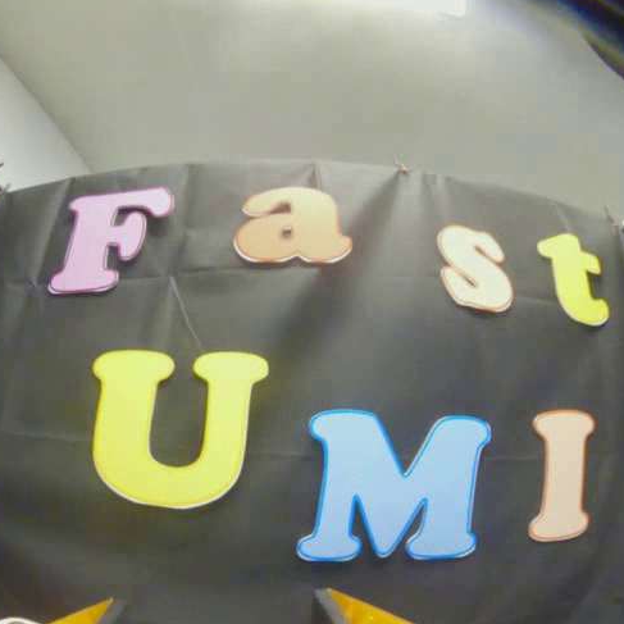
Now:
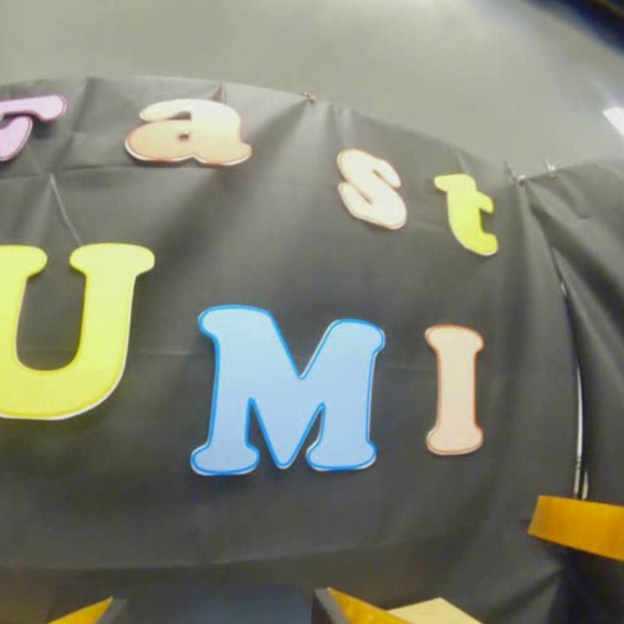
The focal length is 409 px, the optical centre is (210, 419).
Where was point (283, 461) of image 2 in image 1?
[383, 551]
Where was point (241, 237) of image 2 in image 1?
[350, 337]
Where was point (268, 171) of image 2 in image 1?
[370, 262]
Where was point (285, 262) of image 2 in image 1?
[390, 359]
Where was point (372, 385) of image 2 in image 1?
[475, 479]
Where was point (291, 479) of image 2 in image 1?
[390, 566]
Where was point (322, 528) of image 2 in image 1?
[415, 612]
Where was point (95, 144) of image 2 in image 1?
[207, 243]
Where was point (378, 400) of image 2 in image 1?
[482, 493]
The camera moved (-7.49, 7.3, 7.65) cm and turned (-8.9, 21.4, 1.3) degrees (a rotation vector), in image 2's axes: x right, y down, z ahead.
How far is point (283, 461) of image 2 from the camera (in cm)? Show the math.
In image 1: (383, 551)
Lens distortion: too large to triangulate
Estimated depth ≈ 70.1 cm
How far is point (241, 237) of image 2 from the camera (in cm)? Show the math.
In image 1: (350, 337)
Lens distortion: too large to triangulate
Estimated depth ≈ 66.7 cm
